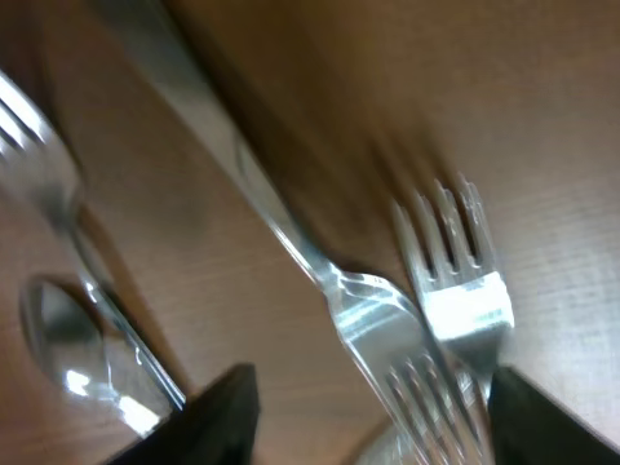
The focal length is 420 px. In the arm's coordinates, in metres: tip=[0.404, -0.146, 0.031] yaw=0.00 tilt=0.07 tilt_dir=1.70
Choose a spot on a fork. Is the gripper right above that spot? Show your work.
Fork: pixel (8, 136)
Going straight down, the gripper lands at: (369, 298)
Offset right in the image ~ -0.101 m
Offset up in the image ~ 0.050 m
Image right, in the arm's axes = (cos(yaw), sin(yaw)) = (cos(0.00), sin(0.00)) = (1.000, 0.000)
Image up, in the arm's axes = (-sin(yaw), cos(yaw)) = (0.000, 1.000)
Move = offset right * image right + offset up * image up = -0.101 * (1.000, 0.000) + 0.050 * (0.000, 1.000) = (-0.101, 0.050) m
New position = tip + move = (0.404, -0.146) + (-0.101, 0.050) = (0.303, -0.096) m
Length of the move = sqrt((-0.101)**2 + 0.050**2) = 0.113 m
Lined up (within 0.02 m)? 0.113 >= 0.02, so no
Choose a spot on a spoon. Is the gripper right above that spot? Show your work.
Spoon: pixel (80, 362)
Going straight down, the gripper lands at: (369, 298)
Offset right in the image ~ -0.100 m
Offset up in the image ~ -0.028 m
Image right, in the arm's axes = (cos(yaw), sin(yaw)) = (cos(0.00), sin(0.00)) = (1.000, 0.000)
Image up, in the arm's axes = (-sin(yaw), cos(yaw)) = (0.000, 1.000)
Move = offset right * image right + offset up * image up = -0.100 * (1.000, 0.000) + (-0.028) * (0.000, 1.000) = (-0.100, -0.028) m
New position = tip + move = (0.404, -0.146) + (-0.100, -0.028) = (0.304, -0.174) m
Length of the move = sqrt((-0.100)**2 + (-0.028)**2) = 0.104 m
Lined up (within 0.02 m)? 0.104 >= 0.02, so no
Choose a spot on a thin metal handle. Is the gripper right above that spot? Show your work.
Thin metal handle: pixel (106, 305)
Going straight down, the gripper lands at: (369, 298)
Offset right in the image ~ -0.086 m
Offset up in the image ~ -0.005 m
Image right, in the arm's axes = (cos(yaw), sin(yaw)) = (cos(0.00), sin(0.00)) = (1.000, 0.000)
Image up, in the arm's axes = (-sin(yaw), cos(yaw)) = (0.000, 1.000)
Move = offset right * image right + offset up * image up = -0.086 * (1.000, 0.000) + (-0.005) * (0.000, 1.000) = (-0.086, -0.005) m
New position = tip + move = (0.404, -0.146) + (-0.086, -0.005) = (0.318, -0.151) m
Length of the move = sqrt((-0.086)**2 + (-0.005)**2) = 0.086 m
Lined up (within 0.02 m)? 0.086 >= 0.02, so no
